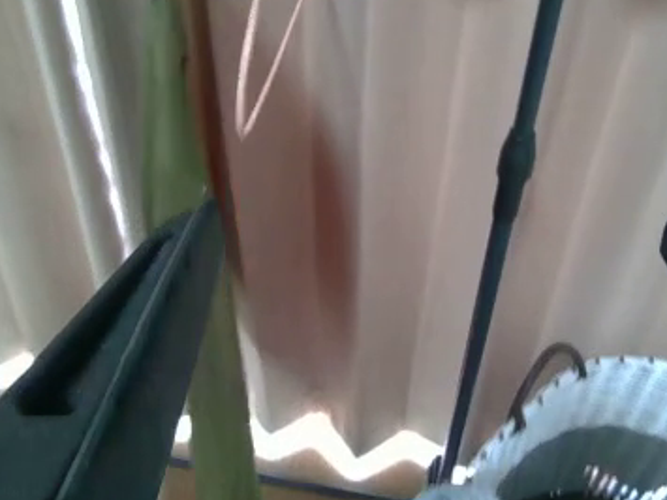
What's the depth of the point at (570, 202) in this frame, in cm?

81.0 centimeters from the camera.

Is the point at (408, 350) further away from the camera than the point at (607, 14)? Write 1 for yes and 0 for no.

1

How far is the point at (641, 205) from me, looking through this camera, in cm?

About 79.9 centimeters from the camera.

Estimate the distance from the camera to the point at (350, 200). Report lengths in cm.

Around 87.4 centimeters.

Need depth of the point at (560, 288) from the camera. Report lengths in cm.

90.8 centimeters or so.

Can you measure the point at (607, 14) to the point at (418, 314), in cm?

Roughly 52.7 centimeters.

